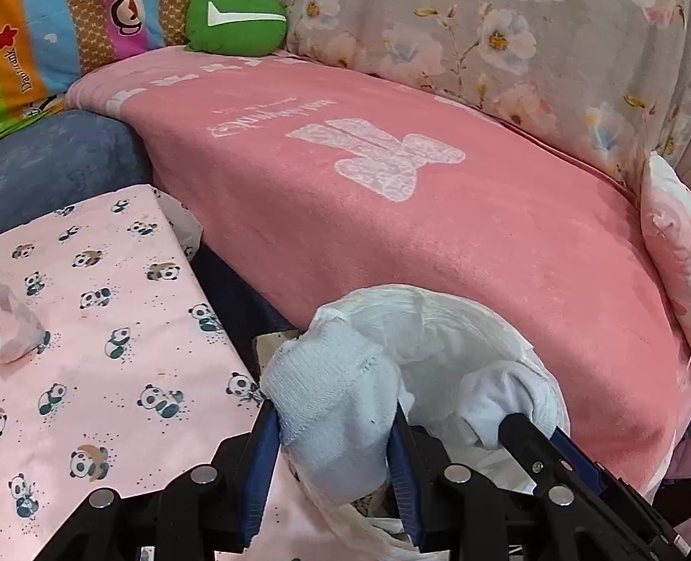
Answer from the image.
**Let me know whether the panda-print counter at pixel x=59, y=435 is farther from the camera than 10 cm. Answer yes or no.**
Yes

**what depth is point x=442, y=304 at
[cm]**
It's 34.3 cm away.

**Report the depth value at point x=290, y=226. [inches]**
About 18.2 in from the camera.

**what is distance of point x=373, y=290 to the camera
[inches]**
12.8 in from the camera.

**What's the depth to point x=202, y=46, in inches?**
It's roughly 36.5 in from the lens.

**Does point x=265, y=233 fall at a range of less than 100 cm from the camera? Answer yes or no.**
Yes

